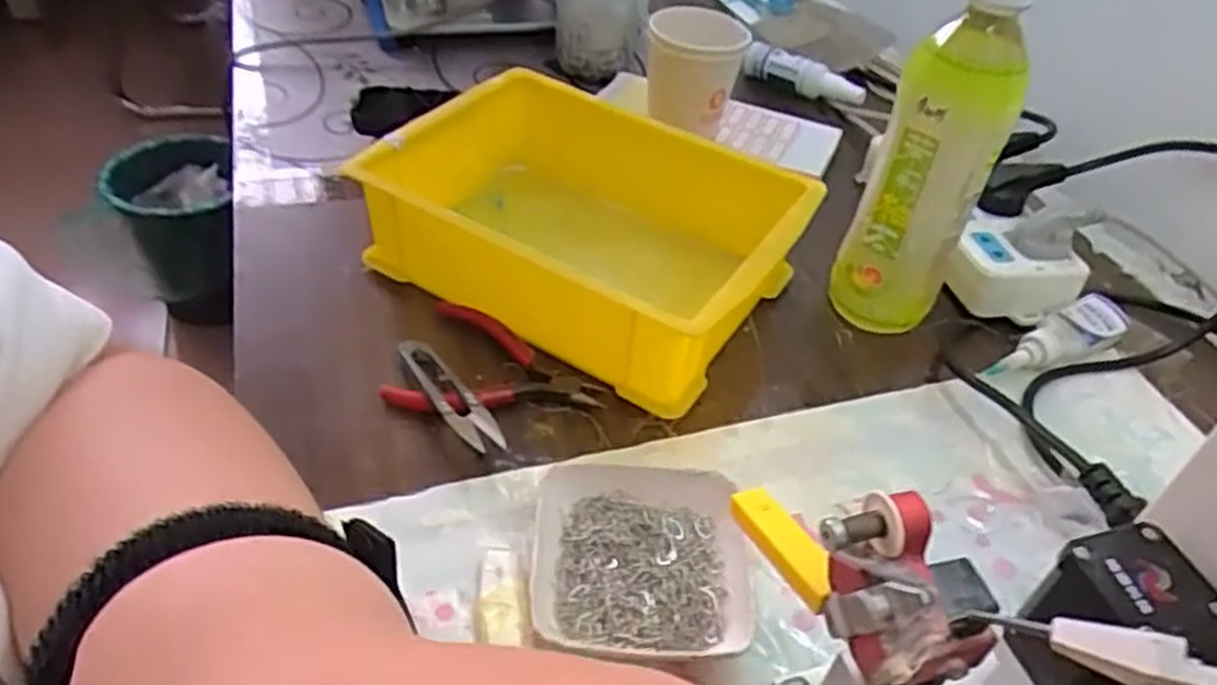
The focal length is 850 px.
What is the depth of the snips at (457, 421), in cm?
45.6
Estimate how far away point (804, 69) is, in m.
0.763
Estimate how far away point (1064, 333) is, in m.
0.522
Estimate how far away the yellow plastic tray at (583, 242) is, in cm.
54.1
